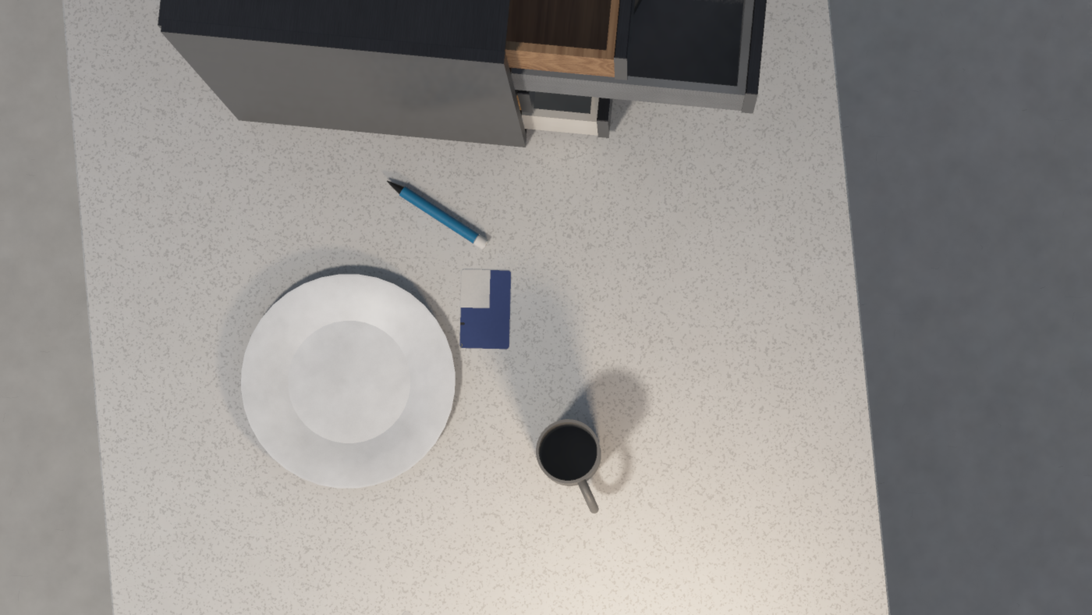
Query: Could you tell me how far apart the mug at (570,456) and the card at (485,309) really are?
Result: 18cm
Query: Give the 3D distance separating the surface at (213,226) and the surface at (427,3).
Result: 71cm
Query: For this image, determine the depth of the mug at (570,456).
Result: 385cm
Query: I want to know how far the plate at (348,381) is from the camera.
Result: 386cm
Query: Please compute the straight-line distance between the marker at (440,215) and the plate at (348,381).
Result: 21cm
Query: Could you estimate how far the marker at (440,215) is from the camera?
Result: 387cm
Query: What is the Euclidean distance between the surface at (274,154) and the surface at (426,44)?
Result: 67cm
